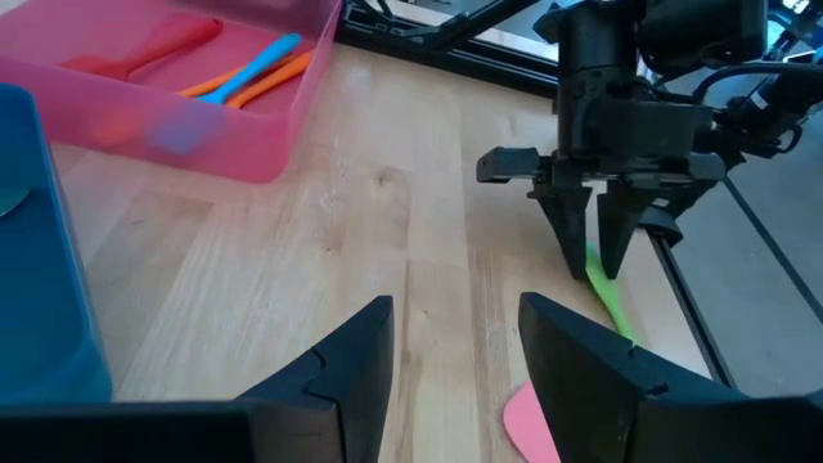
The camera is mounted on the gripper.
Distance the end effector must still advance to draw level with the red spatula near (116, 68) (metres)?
roughly 0.27 metres
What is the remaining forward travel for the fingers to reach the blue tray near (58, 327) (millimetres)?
roughly 88 millimetres
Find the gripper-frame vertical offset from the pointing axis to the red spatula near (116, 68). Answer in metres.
up 0.07 metres
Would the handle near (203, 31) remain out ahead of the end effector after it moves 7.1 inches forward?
yes
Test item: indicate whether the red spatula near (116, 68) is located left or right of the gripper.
left
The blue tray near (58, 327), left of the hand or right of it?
left
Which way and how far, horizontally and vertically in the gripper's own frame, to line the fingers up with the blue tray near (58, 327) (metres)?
left 0.20 metres, down 0.06 metres
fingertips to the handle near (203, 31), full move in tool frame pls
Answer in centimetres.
left 22 centimetres, up 11 centimetres, forward 36 centimetres
